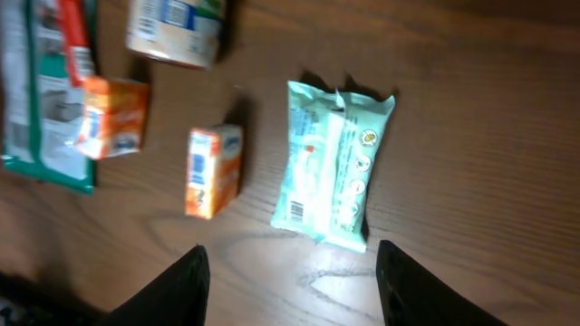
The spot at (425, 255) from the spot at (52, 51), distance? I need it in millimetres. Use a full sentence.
Measured in 3D, the distance from the spot at (425, 255) to the spot at (52, 51) is 415 millimeters.
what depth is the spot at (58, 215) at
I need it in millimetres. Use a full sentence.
By my estimate, the spot at (58, 215) is 378 millimeters from the camera.
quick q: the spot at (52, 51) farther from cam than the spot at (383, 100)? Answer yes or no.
Yes
